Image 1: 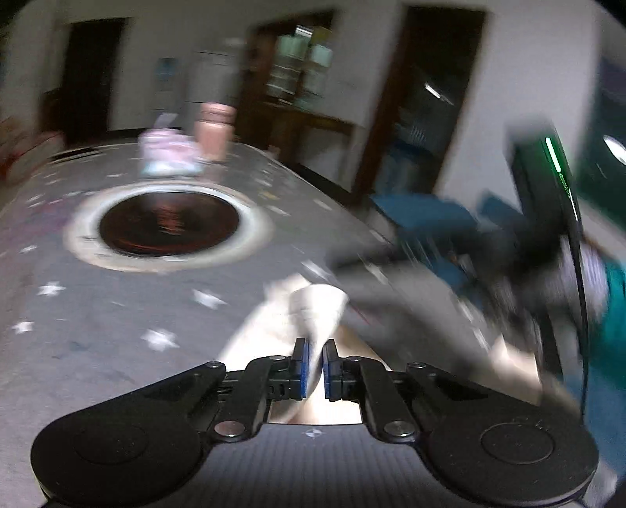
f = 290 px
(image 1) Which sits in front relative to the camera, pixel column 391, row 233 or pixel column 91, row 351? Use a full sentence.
Depth-wise, of pixel column 391, row 233 and pixel column 91, row 351, the nearer is pixel column 91, row 351.

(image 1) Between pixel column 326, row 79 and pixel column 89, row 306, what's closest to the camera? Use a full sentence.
Out of pixel column 326, row 79 and pixel column 89, row 306, closest to the camera is pixel column 89, row 306.

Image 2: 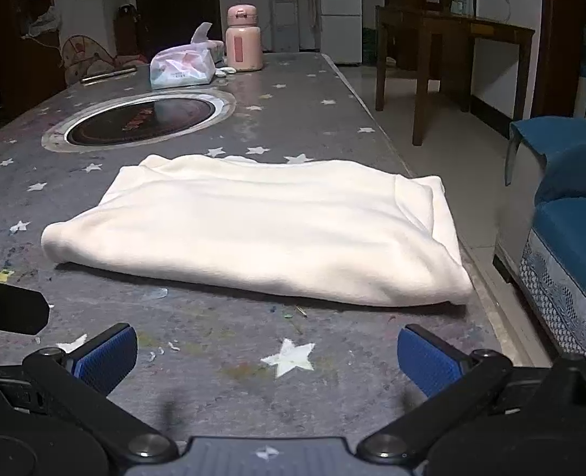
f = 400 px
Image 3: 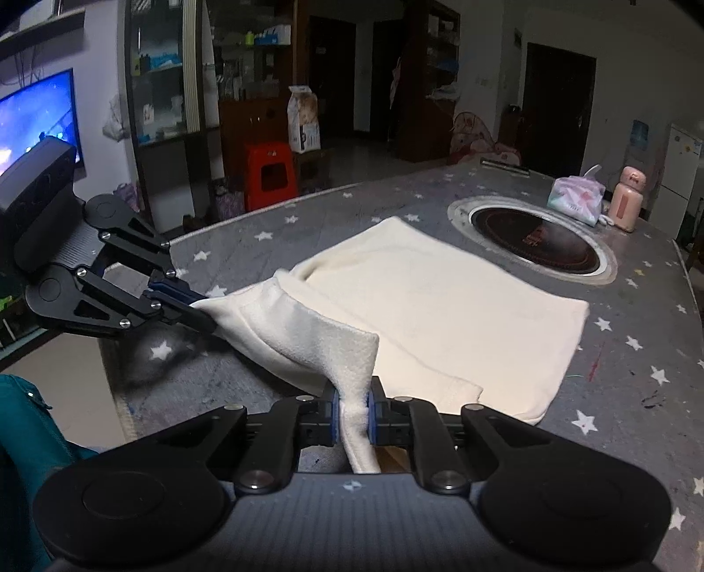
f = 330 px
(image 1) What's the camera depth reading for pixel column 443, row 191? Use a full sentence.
From the lens, pixel column 443, row 191 is about 5.9 feet away.

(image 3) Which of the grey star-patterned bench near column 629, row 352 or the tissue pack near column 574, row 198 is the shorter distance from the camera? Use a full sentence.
Of the grey star-patterned bench near column 629, row 352 and the tissue pack near column 574, row 198, the one in front from the camera's view is the grey star-patterned bench.

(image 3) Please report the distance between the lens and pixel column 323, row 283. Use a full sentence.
Judging by eye, pixel column 323, row 283 is 1.0 feet from the camera.

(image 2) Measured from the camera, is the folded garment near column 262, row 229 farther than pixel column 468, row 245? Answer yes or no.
no

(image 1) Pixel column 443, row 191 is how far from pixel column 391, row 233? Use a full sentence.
Going straight from pixel column 391, row 233 to pixel column 443, row 191 covers 3.0 feet.

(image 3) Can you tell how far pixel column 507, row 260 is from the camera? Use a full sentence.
Measured from the camera, pixel column 507, row 260 is 1.3 feet away.

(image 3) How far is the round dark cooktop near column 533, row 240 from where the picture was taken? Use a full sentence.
Measured from the camera, the round dark cooktop near column 533, row 240 is 1.5 feet away.

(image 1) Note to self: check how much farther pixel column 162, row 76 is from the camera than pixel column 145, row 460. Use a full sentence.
The depth offset of pixel column 162, row 76 relative to pixel column 145, row 460 is 10.2 feet.

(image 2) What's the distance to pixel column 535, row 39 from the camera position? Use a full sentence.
Pixel column 535, row 39 sits 6.0 feet from the camera.

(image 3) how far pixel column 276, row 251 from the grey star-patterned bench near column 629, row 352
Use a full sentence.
The Euclidean distance from pixel column 276, row 251 to the grey star-patterned bench near column 629, row 352 measures 1.4 feet.

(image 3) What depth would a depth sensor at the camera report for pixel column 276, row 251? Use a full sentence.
From the lens, pixel column 276, row 251 is about 1.3 feet away.

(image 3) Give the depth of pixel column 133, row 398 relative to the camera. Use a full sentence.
The distance from the camera to pixel column 133, row 398 is 0.7 feet.

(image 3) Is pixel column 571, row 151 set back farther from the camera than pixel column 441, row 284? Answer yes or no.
yes

